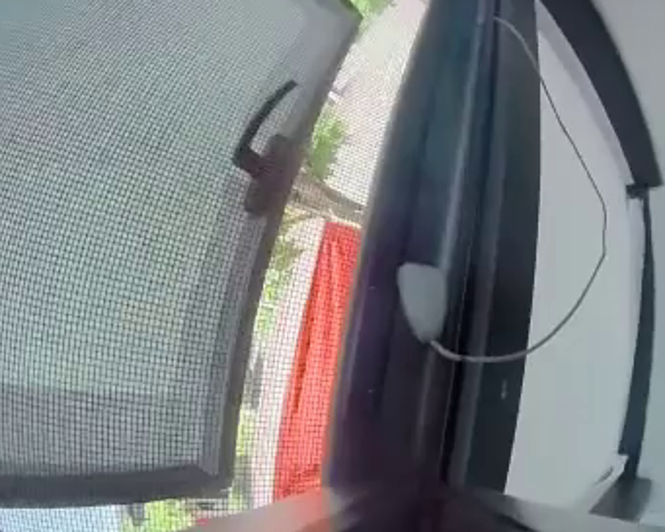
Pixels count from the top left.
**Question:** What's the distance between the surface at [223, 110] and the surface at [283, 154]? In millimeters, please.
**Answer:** 102

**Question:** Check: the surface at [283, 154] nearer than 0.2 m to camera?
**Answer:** No

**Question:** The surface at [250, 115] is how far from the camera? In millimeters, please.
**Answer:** 426

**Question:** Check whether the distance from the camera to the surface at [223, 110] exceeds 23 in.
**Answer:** No

